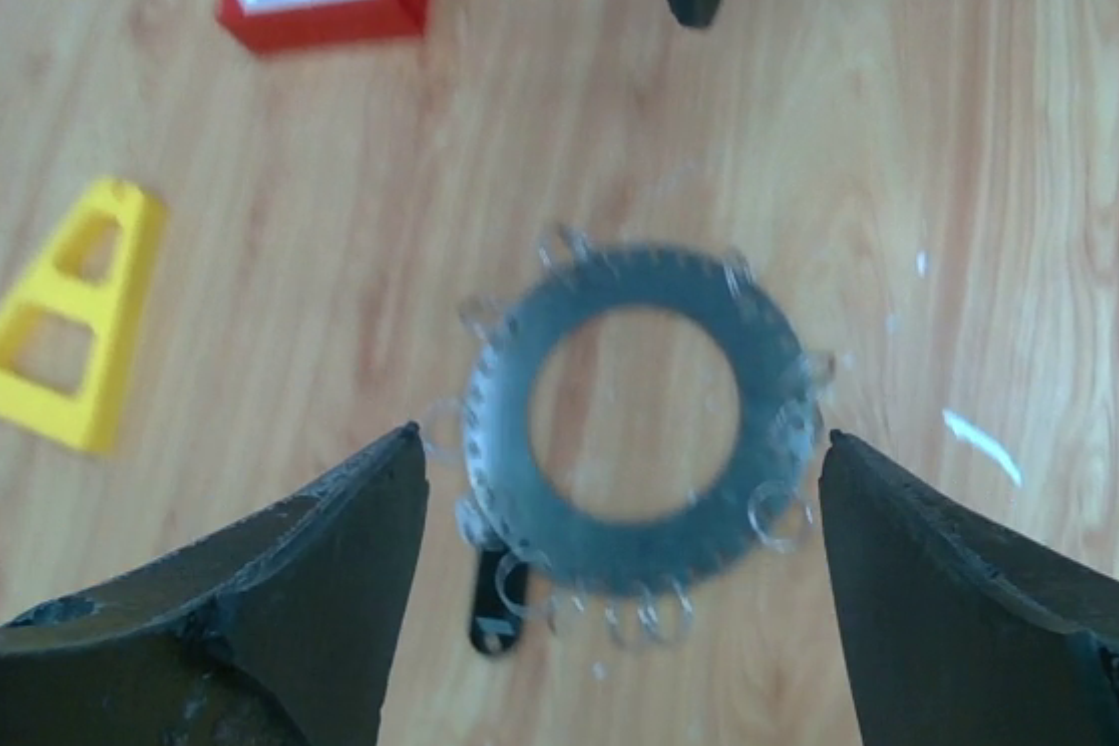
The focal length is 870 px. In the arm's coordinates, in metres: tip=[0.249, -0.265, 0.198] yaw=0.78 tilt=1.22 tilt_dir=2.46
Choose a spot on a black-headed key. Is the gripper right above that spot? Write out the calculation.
Black-headed key: at (490, 606)
Spot straight below the gripper: (772, 542)
Offset right in the image ≈ -0.109 m
Offset up in the image ≈ -0.023 m
Image right, in the arm's axes = (cos(yaw), sin(yaw)) = (cos(0.78), sin(0.78)) = (0.711, 0.703)
Image up, in the arm's axes = (-sin(yaw), cos(yaw)) = (-0.703, 0.711)
Move = offset right · image right + offset up · image up = -0.109 · (0.711, 0.703) + (-0.023) · (-0.703, 0.711) = (-0.061, -0.093) m
Goal = tip + move = (0.249, -0.265) + (-0.061, -0.093) = (0.188, -0.358) m
Length of the move = √((-0.061)² + (-0.093)²) = 0.111 m
Lined up (within 0.02 m)? 0.111 ≥ 0.02, so no
